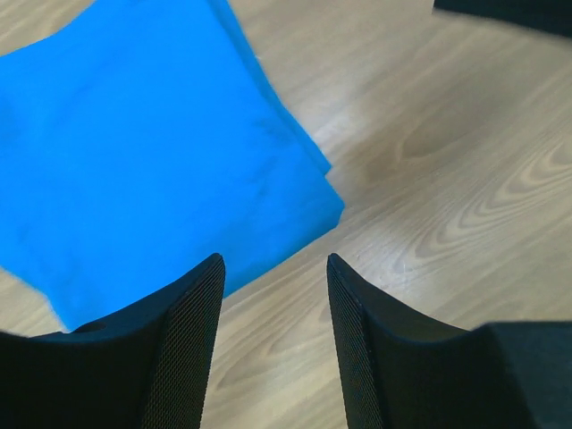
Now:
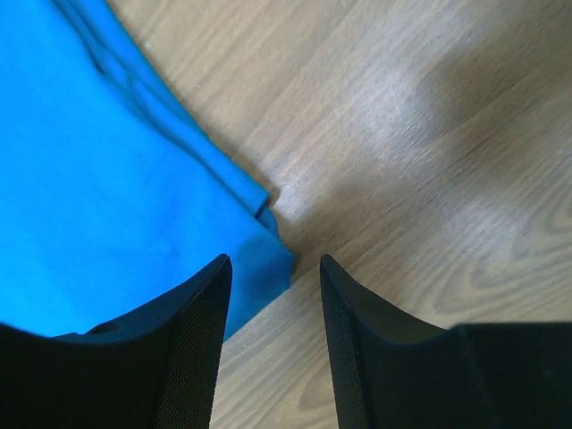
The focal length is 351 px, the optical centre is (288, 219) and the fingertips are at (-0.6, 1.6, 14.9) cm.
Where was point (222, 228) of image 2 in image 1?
[299, 182]
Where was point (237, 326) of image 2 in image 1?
[295, 250]
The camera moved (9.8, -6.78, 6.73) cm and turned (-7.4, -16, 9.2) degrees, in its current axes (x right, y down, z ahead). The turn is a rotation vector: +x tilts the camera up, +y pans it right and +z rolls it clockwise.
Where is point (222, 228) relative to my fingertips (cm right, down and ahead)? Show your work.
Same point in image 1: (299, 182)
Lens distortion: small
Without the rotation = (299, 182) rotated by (7.4, 16, -9.2) degrees = (391, 123)
Disparity in x = 391 - 222 = 169 px
Pixels from centre = 391 - 288 = 103 px
Depth = (focal length * move right - pixels from centre * move ahead) / disparity = (351 * 9.8 - 103 * 6.73) / 169 = (3439.8 - 693.19) / 169 = 2746.61 / 169 = 16.3 cm
Right of the camera = (x - centre x) * depth / focal length = (222 - 288) * 16.3 / 351 = -3.1 cm
Down from the camera = (y - centre y) * depth / focal length = (228 - 219) * 16.3 / 351 = 0.4 cm
Offset = (right, down, depth) - fingertips = (-3.1, 0.4, 16.3) - (-0.6, 1.6, 14.9) = (-2.5, -1.2, 1.4) cm
Between the fingers? no
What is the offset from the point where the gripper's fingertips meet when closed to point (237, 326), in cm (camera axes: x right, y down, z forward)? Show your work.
Same point in image 1: (295, 250)
Lens distortion: small
Without the rotation = (295, 250) rotated by (7.4, 16, -9.2) degrees = (397, 195)
Disparity in x = 397 - 237 = 160 px
Pixels from centre = 397 - 288 = 109 px
Depth = (focal length * move right - pixels from centre * move ahead) / disparity = (351 * 9.8 - 109 * 6.73) / 160 = (3439.8 - 733.57) / 160 = 2706.23 / 160 = 16.9 cm
Right of the camera = (x - centre x) * depth / focal length = (237 - 288) * 16.9 / 351 = -2.5 cm
Down from the camera = (y - centre y) * depth / focal length = (326 - 219) * 16.9 / 351 = 5.2 cm
Offset = (right, down, depth) - fingertips = (-2.5, 5.2, 16.9) - (-0.6, 1.6, 14.9) = (-1.9, 3.6, 2.0) cm
Between the fingers? no
